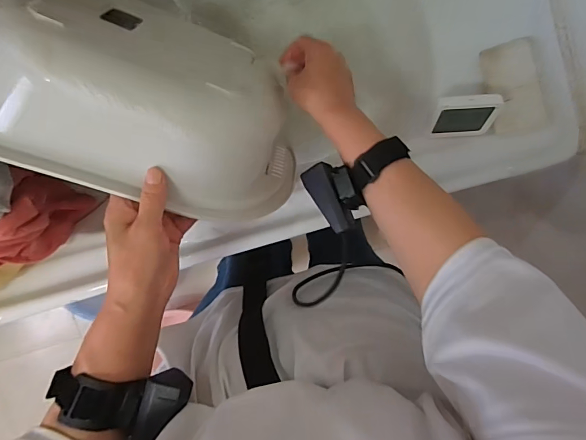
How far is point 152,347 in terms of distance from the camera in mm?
378

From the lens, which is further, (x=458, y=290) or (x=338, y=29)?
(x=338, y=29)

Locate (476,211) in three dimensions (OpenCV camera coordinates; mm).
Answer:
(442, -22, 900)

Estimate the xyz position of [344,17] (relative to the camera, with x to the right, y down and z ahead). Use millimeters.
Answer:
(73, -281, 520)

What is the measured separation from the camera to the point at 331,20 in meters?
0.524

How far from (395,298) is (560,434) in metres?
0.270

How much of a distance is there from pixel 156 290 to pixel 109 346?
0.053 metres

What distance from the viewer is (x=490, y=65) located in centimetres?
44.6

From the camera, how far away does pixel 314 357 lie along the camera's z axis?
0.348m

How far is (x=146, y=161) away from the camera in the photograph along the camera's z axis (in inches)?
14.30

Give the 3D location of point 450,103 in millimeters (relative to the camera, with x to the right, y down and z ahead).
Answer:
(175, -129, 410)

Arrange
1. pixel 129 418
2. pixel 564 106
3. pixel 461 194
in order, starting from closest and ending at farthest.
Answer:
pixel 129 418, pixel 564 106, pixel 461 194

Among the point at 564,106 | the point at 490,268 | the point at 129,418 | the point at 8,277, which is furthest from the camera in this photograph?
the point at 8,277

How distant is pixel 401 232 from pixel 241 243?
0.209 m

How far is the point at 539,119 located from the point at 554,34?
3.81 inches

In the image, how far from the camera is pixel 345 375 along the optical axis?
0.346 metres

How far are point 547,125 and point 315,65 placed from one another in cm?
28.4

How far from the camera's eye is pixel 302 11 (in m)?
0.521

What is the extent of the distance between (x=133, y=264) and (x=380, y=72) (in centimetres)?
39.8

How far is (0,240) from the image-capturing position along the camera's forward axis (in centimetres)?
42.2

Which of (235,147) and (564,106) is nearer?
(235,147)

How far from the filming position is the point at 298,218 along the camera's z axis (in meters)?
0.485

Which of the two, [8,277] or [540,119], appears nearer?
[540,119]
